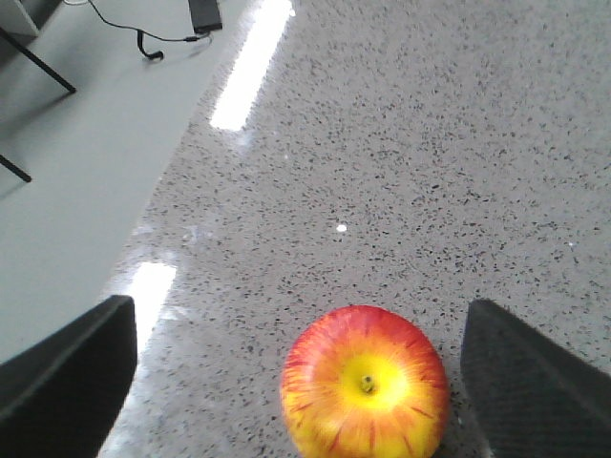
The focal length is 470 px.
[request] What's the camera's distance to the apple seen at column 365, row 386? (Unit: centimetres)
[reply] 19.5 centimetres
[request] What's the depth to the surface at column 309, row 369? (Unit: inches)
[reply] 8.0 inches
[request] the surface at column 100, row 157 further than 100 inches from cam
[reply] No
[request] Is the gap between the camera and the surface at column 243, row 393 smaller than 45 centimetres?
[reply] Yes
